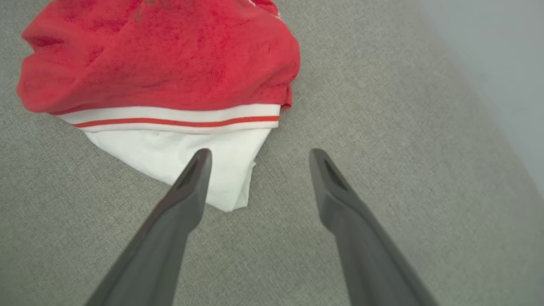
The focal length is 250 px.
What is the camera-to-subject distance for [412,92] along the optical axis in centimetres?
25.6

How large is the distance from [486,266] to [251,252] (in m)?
0.245

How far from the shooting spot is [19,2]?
16.9cm

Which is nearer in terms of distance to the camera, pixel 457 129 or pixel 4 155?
pixel 4 155

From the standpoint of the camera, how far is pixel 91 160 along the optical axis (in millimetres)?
174

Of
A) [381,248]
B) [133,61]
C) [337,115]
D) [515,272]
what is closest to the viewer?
[381,248]

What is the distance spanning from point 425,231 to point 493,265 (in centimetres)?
9.9

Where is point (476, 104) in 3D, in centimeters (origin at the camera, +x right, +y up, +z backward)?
(24.1, 5.8, -29.2)

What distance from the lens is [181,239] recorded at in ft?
0.249

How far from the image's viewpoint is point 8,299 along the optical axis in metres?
0.161

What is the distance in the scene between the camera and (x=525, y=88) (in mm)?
392

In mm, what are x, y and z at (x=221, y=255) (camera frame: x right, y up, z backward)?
(-39, -78, -188)

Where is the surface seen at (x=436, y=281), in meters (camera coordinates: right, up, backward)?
(0.152, -0.118, -0.234)

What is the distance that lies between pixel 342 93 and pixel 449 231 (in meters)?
0.169

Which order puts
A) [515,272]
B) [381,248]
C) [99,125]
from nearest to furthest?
[381,248] → [99,125] → [515,272]

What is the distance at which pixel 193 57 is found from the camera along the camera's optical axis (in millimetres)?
141

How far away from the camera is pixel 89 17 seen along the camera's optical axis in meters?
0.136

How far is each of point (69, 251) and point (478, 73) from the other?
0.613 meters

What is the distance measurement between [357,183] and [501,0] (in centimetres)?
38.5

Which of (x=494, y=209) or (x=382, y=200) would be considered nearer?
(x=382, y=200)

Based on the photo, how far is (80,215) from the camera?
171mm

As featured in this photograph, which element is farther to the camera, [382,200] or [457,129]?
[457,129]

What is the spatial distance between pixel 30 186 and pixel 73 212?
0.039 metres
